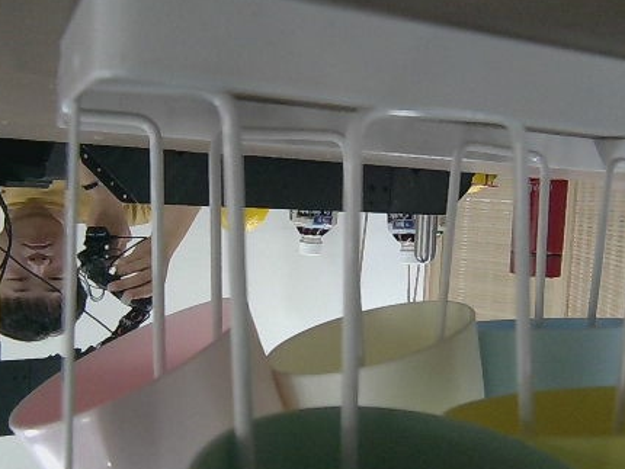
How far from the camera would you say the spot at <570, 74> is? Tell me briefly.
4.6 in, roughly.

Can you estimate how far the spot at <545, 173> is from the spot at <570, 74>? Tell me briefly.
Close to 6.2 in.

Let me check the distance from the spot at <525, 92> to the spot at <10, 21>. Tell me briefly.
Estimated: 3.7 in.

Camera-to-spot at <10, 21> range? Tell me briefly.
Around 5.1 in.

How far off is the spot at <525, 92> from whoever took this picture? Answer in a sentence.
Its depth is about 4.5 in.

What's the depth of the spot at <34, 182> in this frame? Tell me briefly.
About 22.5 in.

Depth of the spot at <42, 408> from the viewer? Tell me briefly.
Roughly 8.2 in.

